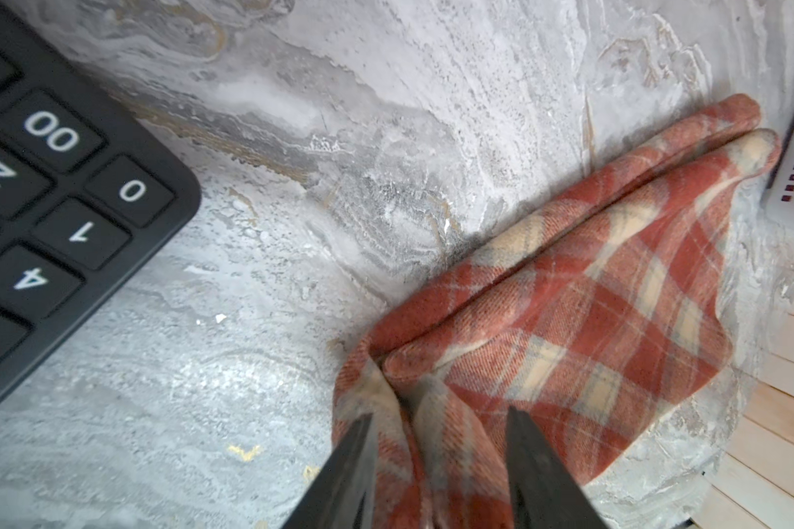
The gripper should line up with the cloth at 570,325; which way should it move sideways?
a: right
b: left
a
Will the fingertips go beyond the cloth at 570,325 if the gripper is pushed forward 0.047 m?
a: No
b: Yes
a
